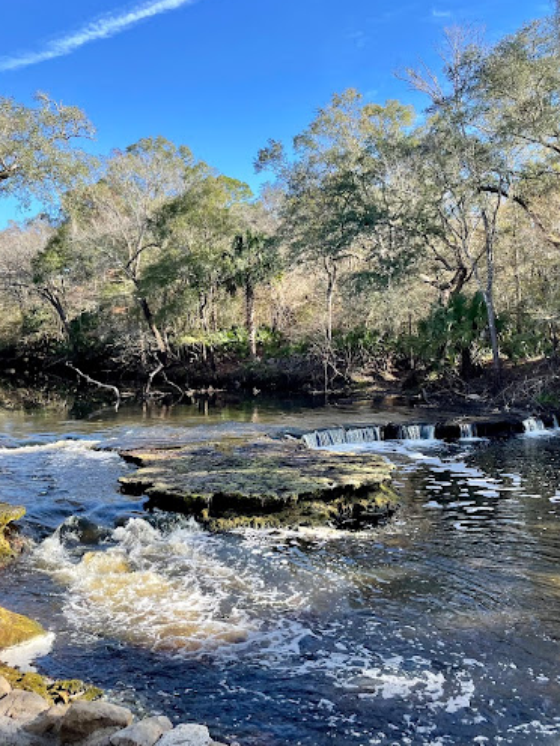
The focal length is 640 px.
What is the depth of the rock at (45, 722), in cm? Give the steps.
Edge pixels: (69, 705), (32, 745)
Actual size ≈ 30.6 cm
Size in the image = √((69 − 32)² + (745 − 705)²) = 54 px
Depth = focal length × actual size / size in the image = 640 × 30.6 / 54 = 362.7 cm
